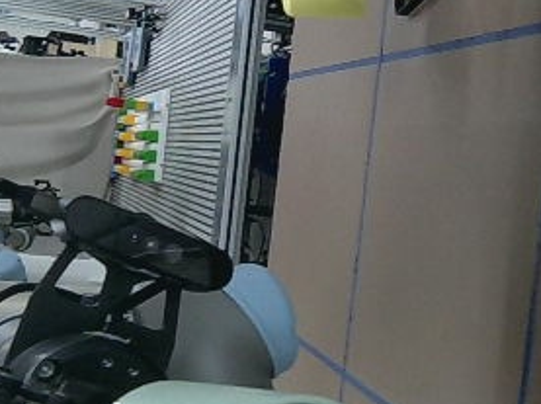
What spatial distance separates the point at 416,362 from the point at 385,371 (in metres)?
0.082

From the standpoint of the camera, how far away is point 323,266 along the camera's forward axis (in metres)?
1.263

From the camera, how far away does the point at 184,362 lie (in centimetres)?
45.9

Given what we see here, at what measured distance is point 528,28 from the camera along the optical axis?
79.4 centimetres

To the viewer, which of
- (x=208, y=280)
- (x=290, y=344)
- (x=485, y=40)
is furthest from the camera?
(x=485, y=40)

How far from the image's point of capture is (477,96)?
0.874m

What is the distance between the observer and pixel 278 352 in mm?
502

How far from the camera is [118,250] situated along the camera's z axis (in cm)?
43.0

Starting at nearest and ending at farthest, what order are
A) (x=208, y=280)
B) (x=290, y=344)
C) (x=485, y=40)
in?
1. (x=208, y=280)
2. (x=290, y=344)
3. (x=485, y=40)

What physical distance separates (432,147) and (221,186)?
4.107 ft

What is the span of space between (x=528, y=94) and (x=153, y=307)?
1.512 feet

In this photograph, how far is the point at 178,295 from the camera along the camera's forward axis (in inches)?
17.64

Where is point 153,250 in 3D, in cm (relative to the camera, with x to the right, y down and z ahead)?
(-5.7, 2.4, 43.6)

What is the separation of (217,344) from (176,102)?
2.351 m

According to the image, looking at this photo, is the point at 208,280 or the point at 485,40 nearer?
the point at 208,280

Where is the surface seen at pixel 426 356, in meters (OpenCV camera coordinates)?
(0.161, 0.159, 0.931)

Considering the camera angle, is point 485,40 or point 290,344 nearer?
point 290,344

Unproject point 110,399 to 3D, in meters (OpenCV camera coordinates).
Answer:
(-0.073, 0.089, 0.410)

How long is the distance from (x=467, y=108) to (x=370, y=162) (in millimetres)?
251

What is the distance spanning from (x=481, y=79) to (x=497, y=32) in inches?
1.86

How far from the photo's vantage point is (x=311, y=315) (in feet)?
4.232

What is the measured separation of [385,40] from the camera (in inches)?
43.88
